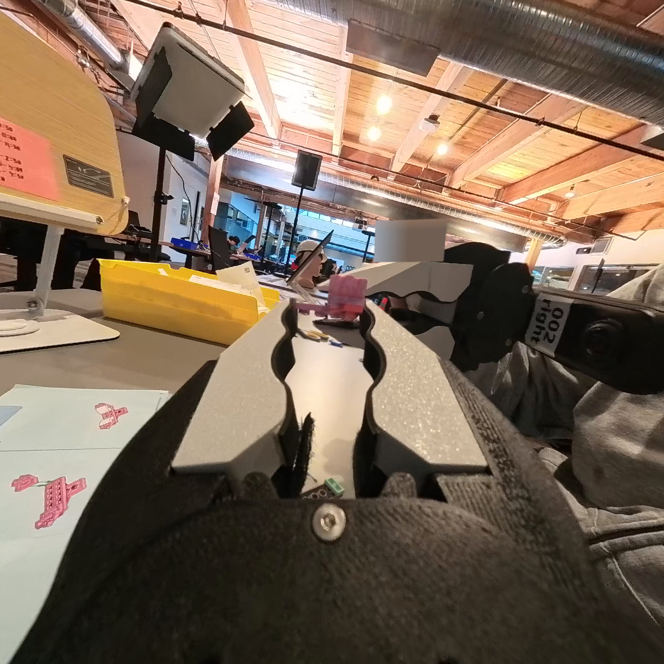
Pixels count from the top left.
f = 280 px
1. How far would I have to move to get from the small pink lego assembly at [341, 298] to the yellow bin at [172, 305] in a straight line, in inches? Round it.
18 in
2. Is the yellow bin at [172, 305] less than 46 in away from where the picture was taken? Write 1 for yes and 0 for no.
1
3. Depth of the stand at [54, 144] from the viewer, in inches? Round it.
15 in
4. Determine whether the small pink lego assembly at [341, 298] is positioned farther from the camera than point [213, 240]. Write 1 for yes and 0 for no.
0
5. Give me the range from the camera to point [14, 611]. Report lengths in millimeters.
119 mm
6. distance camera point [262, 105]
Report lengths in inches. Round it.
169 in
